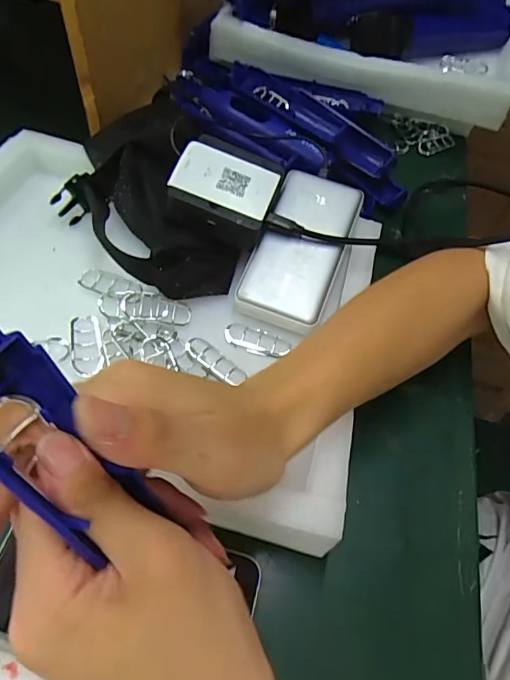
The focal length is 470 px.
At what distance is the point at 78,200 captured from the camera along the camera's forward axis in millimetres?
424

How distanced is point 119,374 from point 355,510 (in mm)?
208

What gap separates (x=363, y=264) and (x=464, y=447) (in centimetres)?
16.6

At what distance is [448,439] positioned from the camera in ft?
1.18

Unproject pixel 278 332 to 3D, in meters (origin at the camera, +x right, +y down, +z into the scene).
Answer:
(0.019, -0.006, 0.376)

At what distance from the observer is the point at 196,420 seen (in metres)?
0.18

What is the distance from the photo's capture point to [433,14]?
558 mm

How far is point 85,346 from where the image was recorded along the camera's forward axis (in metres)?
0.34

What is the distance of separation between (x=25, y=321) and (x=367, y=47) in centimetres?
53.6

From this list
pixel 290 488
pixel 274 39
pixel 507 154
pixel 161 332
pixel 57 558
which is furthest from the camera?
pixel 507 154

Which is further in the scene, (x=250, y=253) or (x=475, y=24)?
(x=475, y=24)

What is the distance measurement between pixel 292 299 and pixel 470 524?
20.5cm

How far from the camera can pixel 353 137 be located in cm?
50.0

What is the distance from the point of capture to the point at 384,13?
529 mm

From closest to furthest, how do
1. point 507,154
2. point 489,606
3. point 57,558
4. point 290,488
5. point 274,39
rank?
point 57,558, point 290,488, point 489,606, point 274,39, point 507,154

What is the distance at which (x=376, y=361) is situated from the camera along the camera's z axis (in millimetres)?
289

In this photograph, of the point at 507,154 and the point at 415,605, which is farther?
the point at 507,154

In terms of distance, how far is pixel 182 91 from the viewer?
56.2 centimetres

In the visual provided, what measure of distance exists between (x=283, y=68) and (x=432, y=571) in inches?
22.44

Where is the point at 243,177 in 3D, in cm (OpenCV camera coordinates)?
(-0.9, -13.2, 38.1)

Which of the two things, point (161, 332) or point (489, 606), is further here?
point (489, 606)

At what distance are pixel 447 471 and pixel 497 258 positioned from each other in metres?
0.16

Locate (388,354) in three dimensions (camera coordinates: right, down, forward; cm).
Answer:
(8.4, 0.9, 29.4)
